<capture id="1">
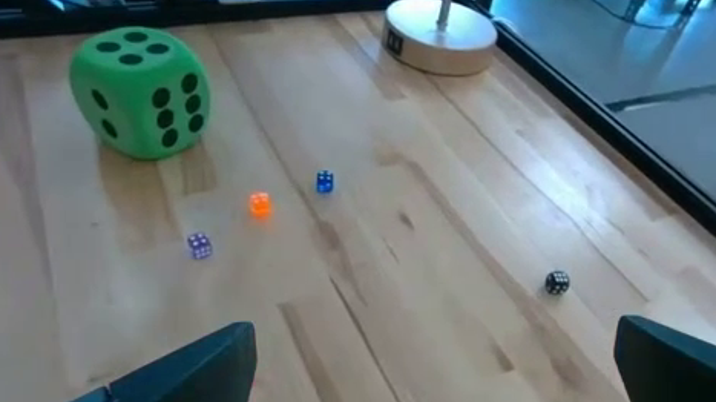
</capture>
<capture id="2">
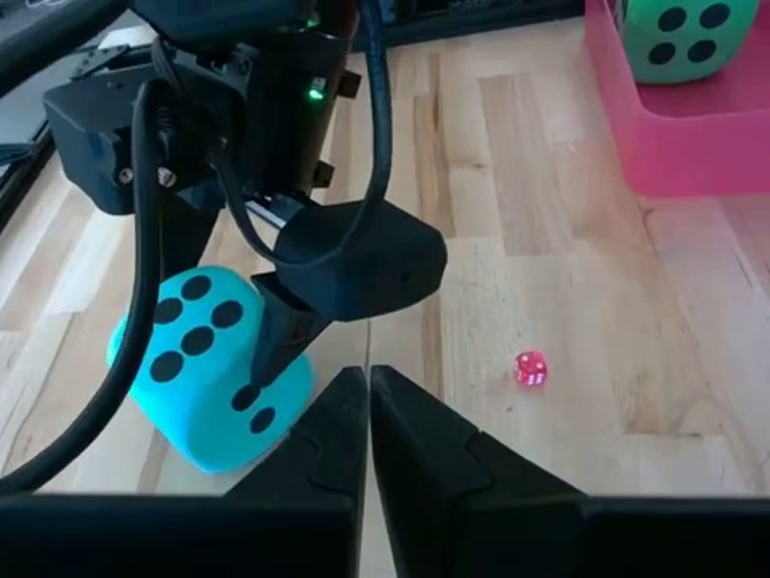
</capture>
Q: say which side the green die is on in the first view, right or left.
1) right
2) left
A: 2) left
